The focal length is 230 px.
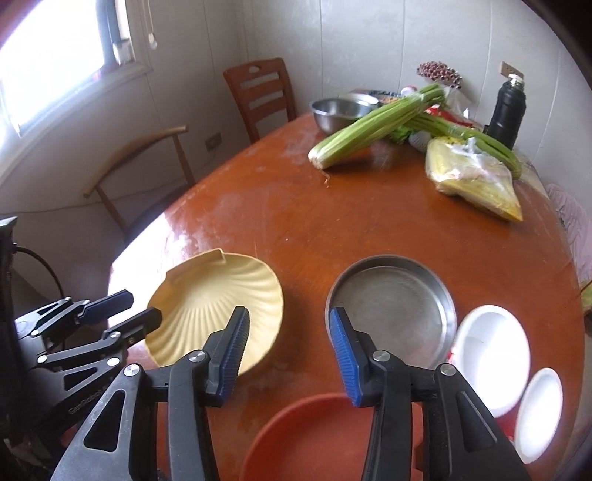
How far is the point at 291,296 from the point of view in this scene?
23.7cm

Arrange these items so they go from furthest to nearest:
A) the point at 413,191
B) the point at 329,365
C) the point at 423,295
1. the point at 413,191
2. the point at 423,295
3. the point at 329,365

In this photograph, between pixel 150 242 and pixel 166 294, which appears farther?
pixel 150 242

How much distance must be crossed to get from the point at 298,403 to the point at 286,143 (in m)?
0.463

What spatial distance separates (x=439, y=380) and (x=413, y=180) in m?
0.379

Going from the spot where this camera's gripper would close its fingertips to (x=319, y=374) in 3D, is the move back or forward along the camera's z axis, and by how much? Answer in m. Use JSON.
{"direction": "forward", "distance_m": 0.057}

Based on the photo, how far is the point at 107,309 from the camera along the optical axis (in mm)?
145

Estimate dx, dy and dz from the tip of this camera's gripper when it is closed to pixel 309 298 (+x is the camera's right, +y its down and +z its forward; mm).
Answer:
(17, 10, 105)

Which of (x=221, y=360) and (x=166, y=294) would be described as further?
(x=166, y=294)

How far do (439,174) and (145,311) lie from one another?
42.8 centimetres

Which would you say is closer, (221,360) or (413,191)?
(221,360)

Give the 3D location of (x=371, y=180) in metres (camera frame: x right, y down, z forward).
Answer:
(0.132, -0.121, 0.353)

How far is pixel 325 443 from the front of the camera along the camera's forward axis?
14.3 centimetres

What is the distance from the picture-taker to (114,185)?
679mm

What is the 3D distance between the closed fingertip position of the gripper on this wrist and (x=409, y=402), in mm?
85

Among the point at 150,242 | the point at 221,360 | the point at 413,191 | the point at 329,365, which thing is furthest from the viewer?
the point at 413,191

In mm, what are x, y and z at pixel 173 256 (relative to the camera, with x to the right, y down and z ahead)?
(-160, 5, 279)

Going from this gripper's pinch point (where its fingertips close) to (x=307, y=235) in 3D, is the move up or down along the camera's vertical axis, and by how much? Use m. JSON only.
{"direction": "up", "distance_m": 0.058}

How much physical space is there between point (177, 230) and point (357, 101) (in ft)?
1.650

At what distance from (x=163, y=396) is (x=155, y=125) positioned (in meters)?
1.077

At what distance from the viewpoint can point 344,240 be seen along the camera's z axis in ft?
0.917

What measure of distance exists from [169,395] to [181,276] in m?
0.204

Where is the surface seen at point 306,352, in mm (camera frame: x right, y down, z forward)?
(13, 93, 200)

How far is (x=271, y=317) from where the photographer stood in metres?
0.205

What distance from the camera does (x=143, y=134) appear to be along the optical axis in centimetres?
72.3

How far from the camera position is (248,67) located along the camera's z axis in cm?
78.4

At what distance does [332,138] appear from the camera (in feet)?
1.164
